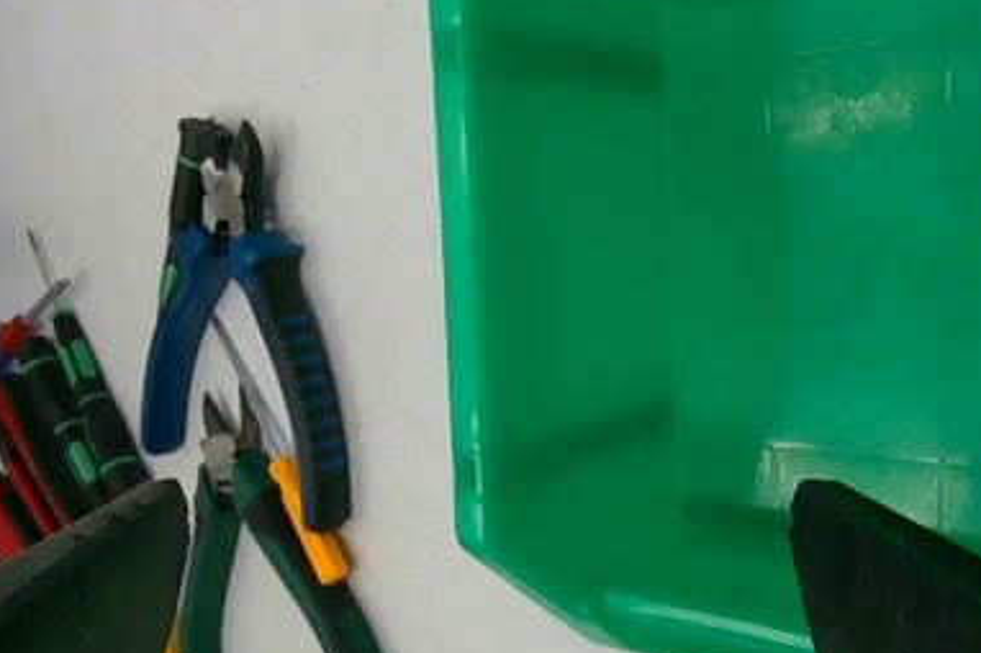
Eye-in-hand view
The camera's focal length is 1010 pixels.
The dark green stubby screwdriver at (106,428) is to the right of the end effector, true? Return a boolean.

False

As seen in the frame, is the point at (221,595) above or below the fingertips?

Below

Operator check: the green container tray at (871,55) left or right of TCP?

right

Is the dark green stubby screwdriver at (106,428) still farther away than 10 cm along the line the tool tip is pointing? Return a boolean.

True

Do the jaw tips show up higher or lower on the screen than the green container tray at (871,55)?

Lower

